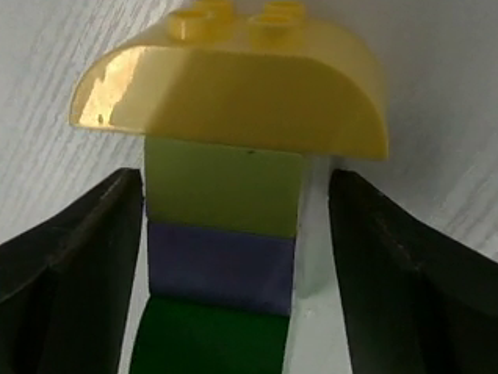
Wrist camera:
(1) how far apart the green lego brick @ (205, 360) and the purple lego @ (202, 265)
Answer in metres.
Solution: Roughly 0.019 metres.
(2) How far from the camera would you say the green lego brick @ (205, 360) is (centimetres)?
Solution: Maybe 12.7 centimetres.
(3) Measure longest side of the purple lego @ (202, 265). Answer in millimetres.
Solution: It measures roughly 31 millimetres.
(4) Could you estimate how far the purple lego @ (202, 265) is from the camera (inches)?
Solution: Close to 5.1 inches.
